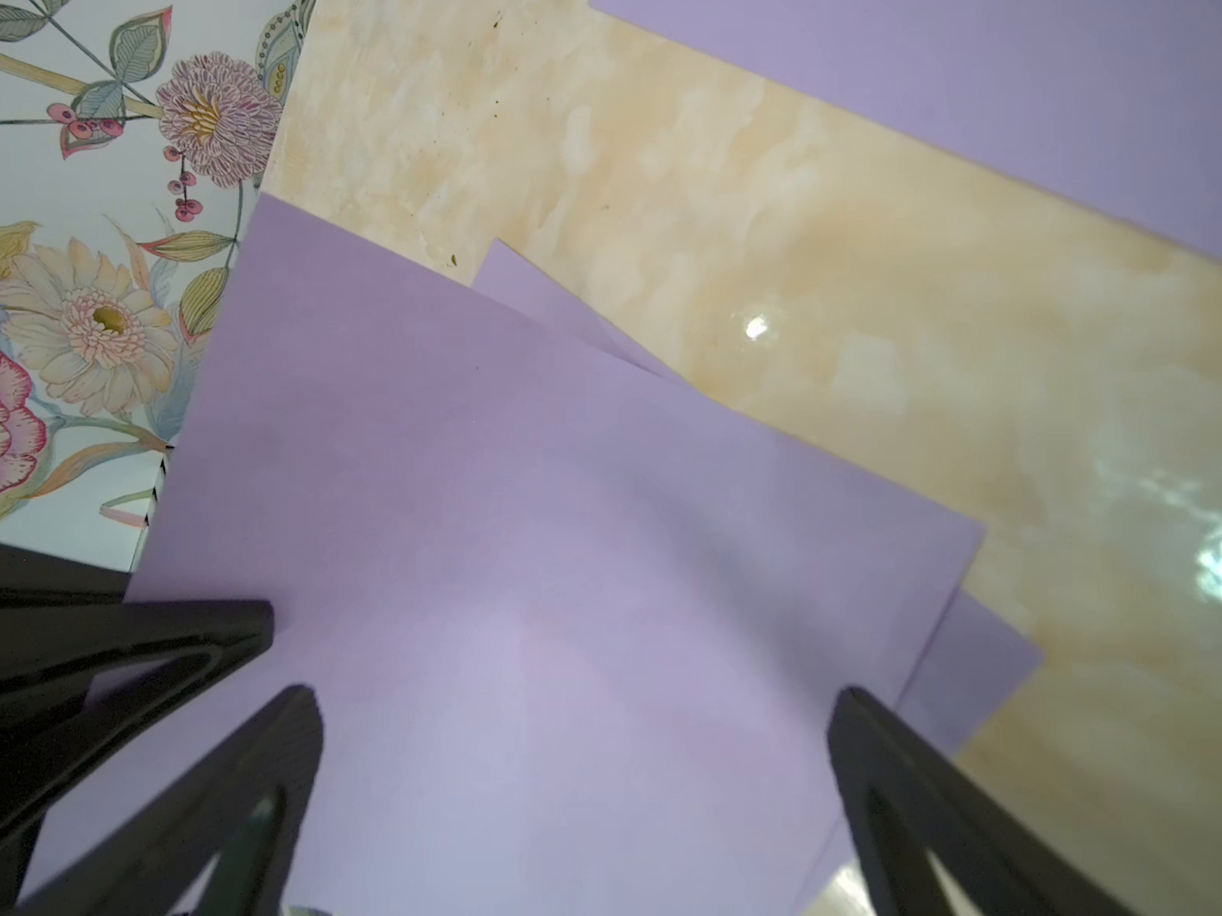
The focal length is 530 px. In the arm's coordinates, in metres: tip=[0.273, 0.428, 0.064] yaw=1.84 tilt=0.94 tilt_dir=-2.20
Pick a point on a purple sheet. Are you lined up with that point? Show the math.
Purple sheet: pixel (1153, 91)
Spot straight below the gripper: (704, 682)
Error right in the picture ≈ 0.093 m
Error up in the picture ≈ 0.105 m
Picture right, in the arm's axes = (cos(yaw), sin(yaw)) = (cos(1.84), sin(1.84)) = (-0.266, 0.964)
Picture up, in the arm's axes = (-sin(yaw), cos(yaw)) = (-0.964, -0.266)
Move = error right × picture right + error up × picture up = 0.093 × (-0.266, 0.964) + 0.105 × (-0.964, -0.266) = (-0.126, 0.062) m
Goal = tip + move = (0.273, 0.428) + (-0.126, 0.062) = (0.147, 0.490) m
Distance to move = √((-0.126)² + 0.062²) = 0.140 m
Lined up (within 0.02 m)? 0.140 ≥ 0.02, so no
